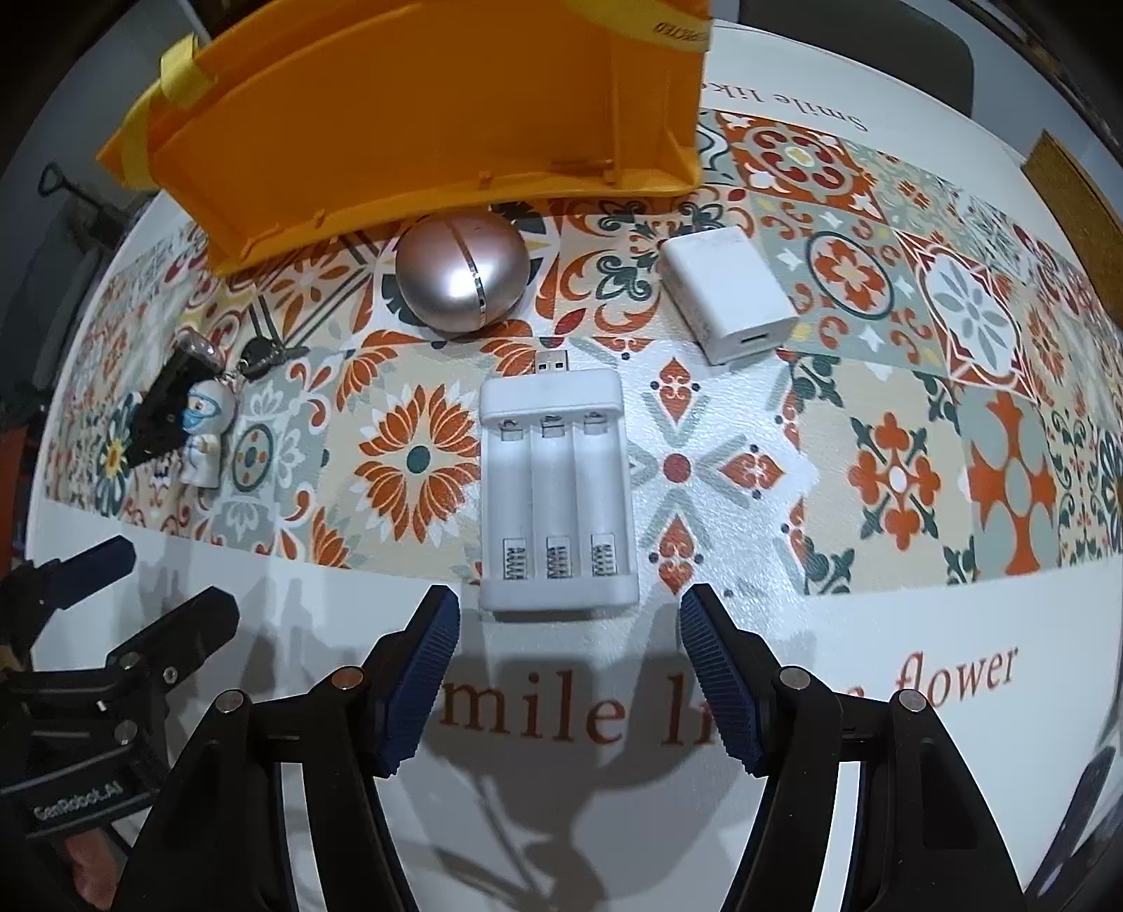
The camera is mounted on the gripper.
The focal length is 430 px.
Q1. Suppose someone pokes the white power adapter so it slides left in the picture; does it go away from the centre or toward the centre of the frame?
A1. Toward the centre

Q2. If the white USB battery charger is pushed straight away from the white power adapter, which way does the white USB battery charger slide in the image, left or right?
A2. Left

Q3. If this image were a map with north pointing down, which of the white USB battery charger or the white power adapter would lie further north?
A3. The white USB battery charger

